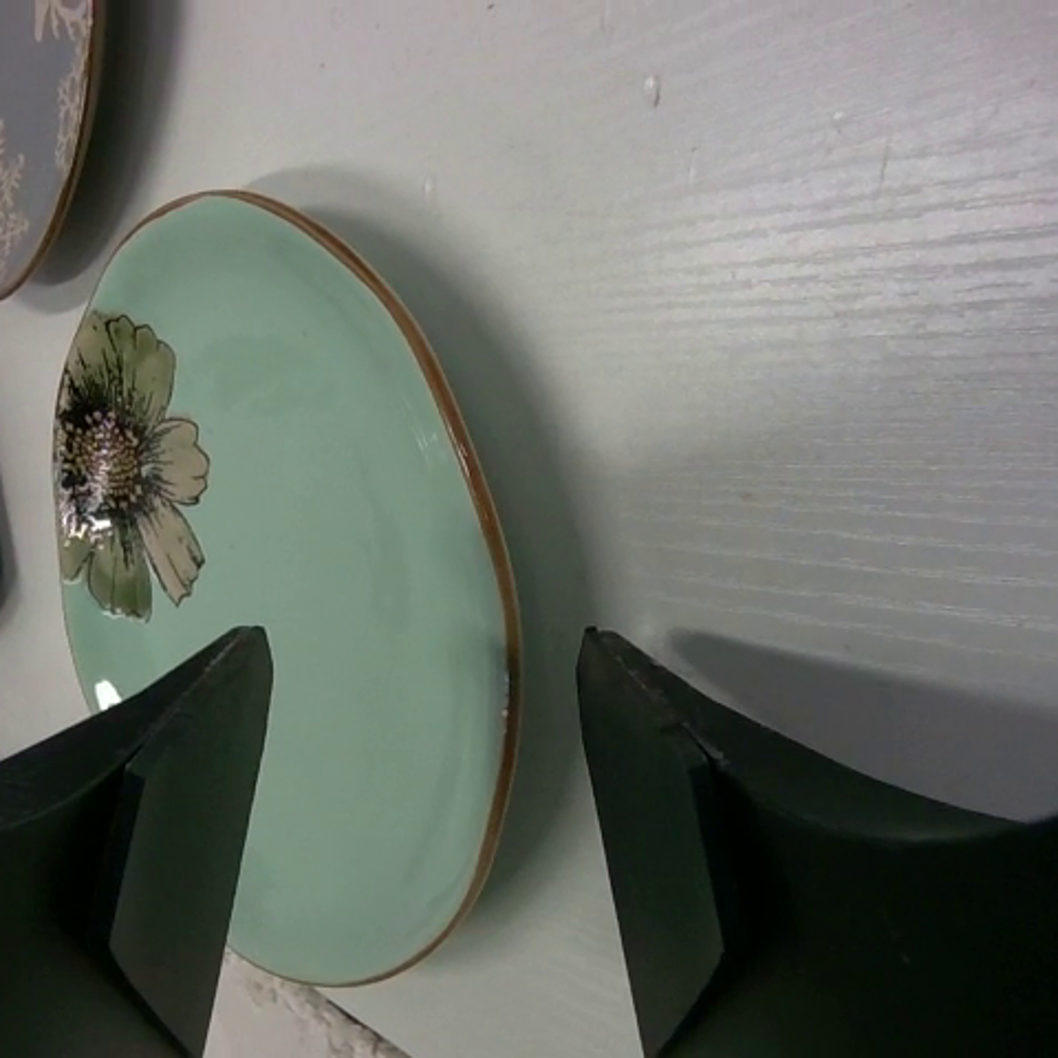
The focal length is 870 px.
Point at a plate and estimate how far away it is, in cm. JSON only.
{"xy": [265, 463], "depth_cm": 22.9}
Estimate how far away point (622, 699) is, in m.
0.116
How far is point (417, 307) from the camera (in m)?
0.185
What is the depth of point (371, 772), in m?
0.217
